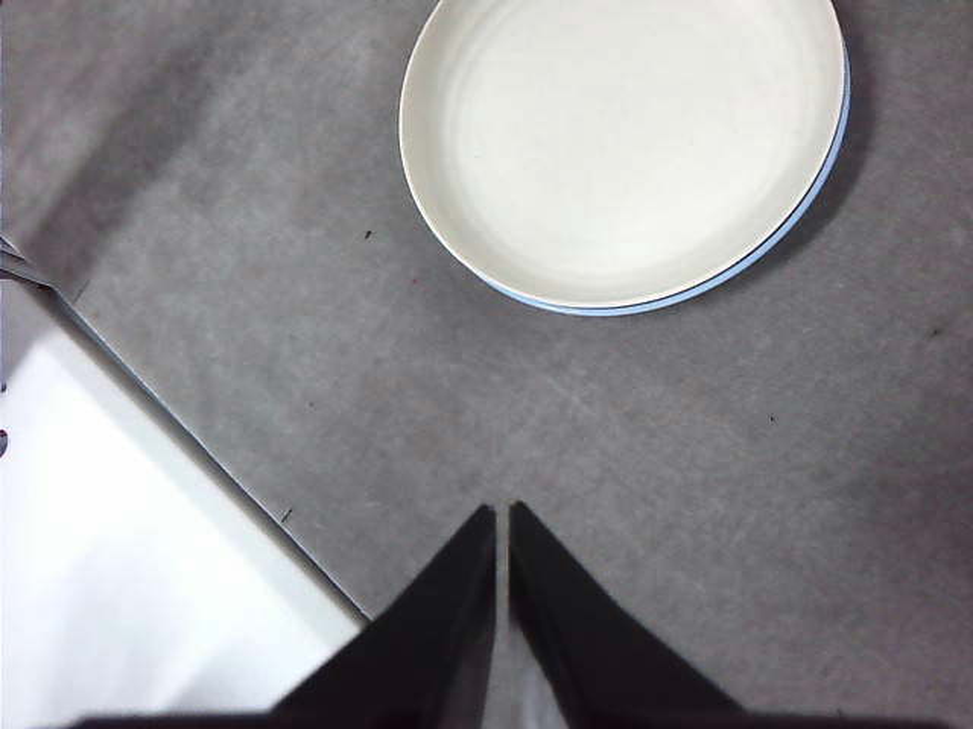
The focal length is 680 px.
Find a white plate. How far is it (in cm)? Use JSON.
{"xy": [605, 152], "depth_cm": 33.9}
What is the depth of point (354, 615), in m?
0.34
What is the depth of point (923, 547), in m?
0.27
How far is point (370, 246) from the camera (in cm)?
38.6
